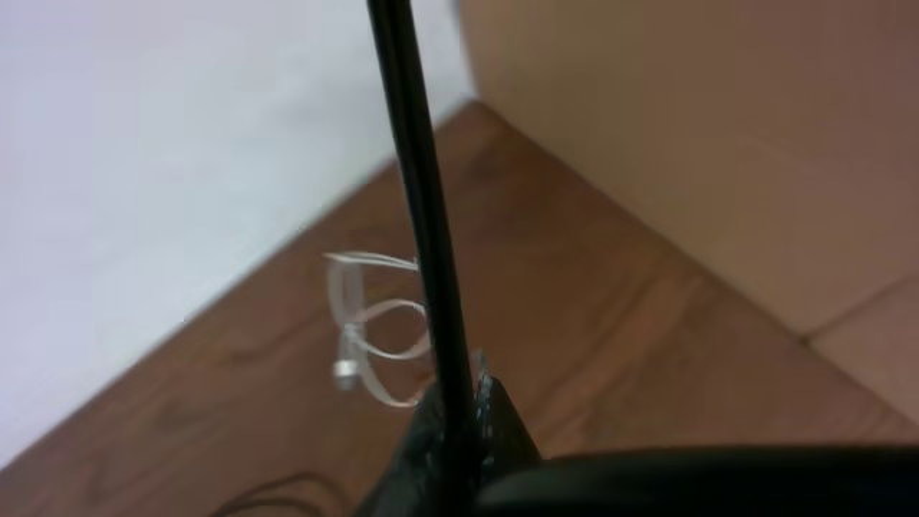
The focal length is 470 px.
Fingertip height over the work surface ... 32.1 centimeters.
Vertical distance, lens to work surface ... 42.0 centimeters.
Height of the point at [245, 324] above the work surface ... 0.0 centimeters.
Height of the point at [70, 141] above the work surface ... 22.8 centimeters.
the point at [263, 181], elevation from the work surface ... 10.0 centimeters.
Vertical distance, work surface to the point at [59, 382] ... 5.0 centimeters.
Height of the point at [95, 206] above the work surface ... 17.8 centimeters.
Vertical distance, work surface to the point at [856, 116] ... 20.2 centimeters.
